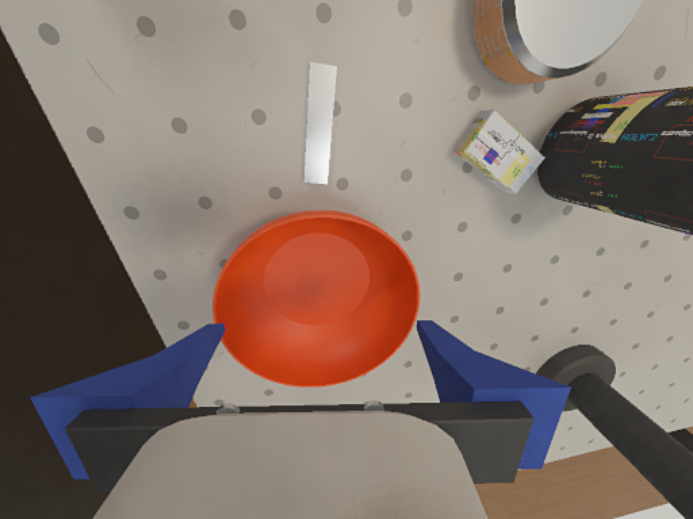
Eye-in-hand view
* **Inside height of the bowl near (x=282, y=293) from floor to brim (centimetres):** 4
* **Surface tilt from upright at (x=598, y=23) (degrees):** 90
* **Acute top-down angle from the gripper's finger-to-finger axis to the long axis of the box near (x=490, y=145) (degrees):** 33
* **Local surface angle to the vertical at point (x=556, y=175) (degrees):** 0
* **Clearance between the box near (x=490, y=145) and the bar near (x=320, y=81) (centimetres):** 9
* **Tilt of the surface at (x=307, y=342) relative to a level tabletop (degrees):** 43
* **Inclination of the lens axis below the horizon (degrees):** 63
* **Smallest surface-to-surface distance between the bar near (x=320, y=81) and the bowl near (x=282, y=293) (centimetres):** 2
